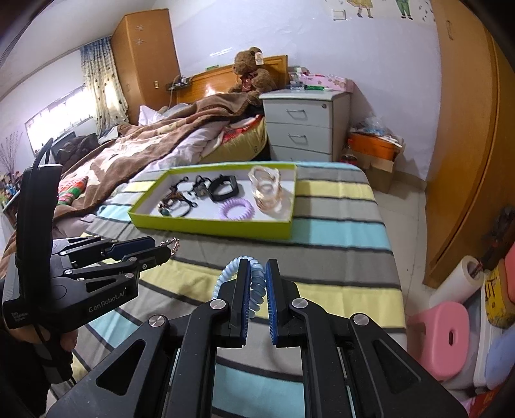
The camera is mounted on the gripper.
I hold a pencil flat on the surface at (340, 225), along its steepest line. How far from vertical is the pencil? about 90 degrees
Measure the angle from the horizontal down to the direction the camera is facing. about 38 degrees
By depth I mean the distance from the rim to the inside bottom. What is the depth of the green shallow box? about 3.1 cm
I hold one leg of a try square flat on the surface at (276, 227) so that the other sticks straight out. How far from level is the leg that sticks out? about 1 degree
